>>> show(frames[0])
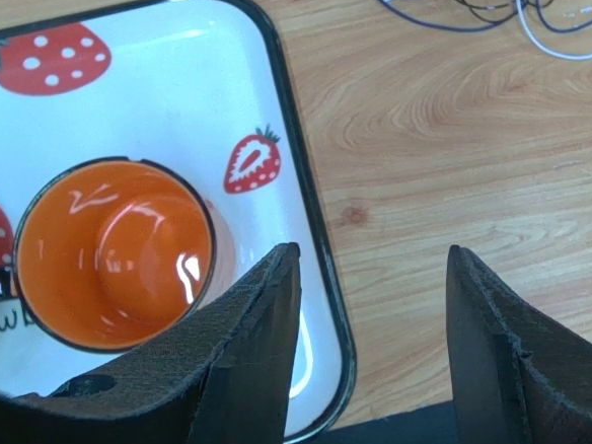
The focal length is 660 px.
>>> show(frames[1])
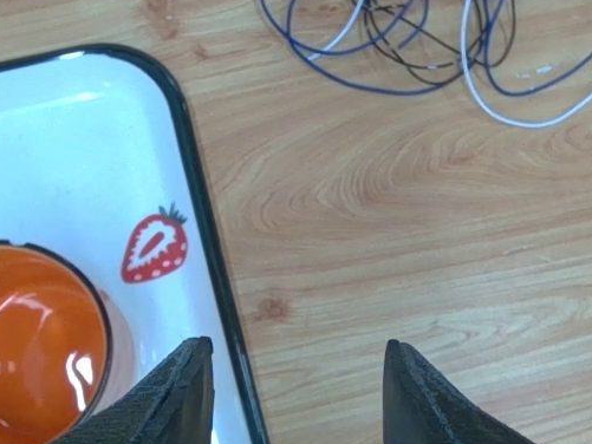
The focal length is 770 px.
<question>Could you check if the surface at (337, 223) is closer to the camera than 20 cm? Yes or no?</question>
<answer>no</answer>
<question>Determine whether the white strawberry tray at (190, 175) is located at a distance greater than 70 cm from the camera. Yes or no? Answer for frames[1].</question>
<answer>no</answer>
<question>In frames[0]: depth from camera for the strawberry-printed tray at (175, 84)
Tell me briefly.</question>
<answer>Close to 39.8 cm.</answer>
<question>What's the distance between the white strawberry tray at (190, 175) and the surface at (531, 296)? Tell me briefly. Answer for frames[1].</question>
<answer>It comes to 18.6 cm.</answer>
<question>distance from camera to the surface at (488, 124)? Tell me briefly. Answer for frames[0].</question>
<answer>It's roughly 38.8 cm from the lens.</answer>
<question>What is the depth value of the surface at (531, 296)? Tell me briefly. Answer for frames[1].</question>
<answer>It's roughly 39.7 cm from the lens.</answer>
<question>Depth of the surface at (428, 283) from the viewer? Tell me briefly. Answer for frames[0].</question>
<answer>Maybe 38.2 cm.</answer>
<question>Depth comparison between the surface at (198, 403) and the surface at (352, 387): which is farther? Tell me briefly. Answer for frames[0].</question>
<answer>The surface at (352, 387) is further away.</answer>
